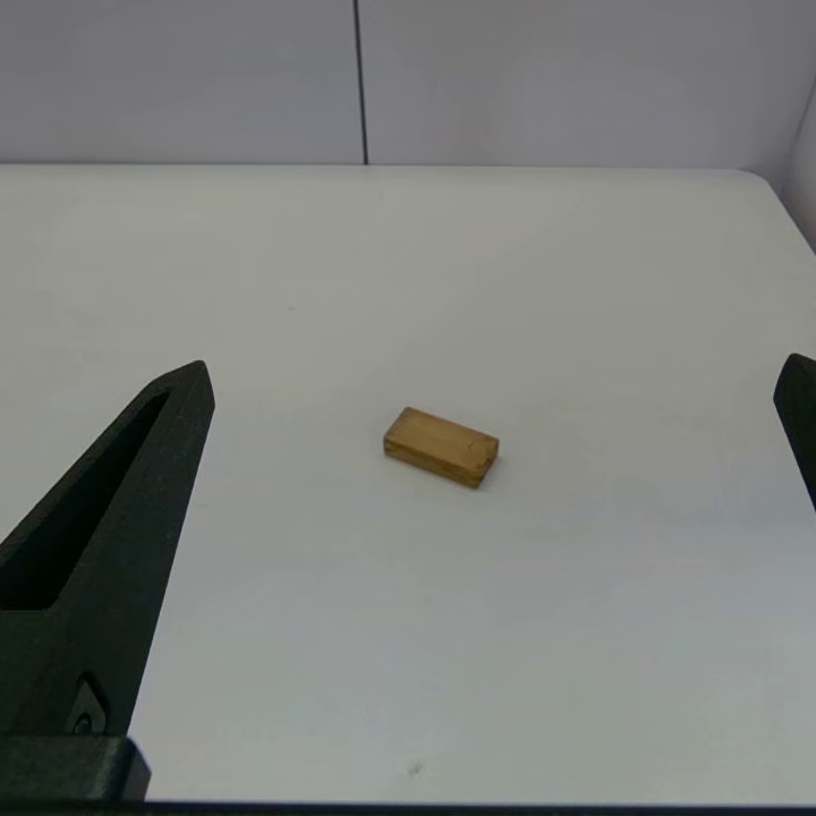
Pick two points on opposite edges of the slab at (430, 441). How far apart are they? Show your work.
Physical size: about 6.7 cm
Edge pixels: (390, 426), (491, 466)
Size in pixels = sqrt((491 - 390)^2 + (466 - 426)^2) = 109 px
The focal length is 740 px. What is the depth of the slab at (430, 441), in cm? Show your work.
Depth = focal length * physical size / size in pixels = 740 * 6.7 / 109 = 45.5 cm
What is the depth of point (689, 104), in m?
0.71
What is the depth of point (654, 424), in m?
0.47
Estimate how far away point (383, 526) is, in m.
0.41
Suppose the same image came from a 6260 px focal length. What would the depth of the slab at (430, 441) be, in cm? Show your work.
Depth = focal length * physical size / size in pixels = 6260 * 6.7 / 109 = 384.8 cm
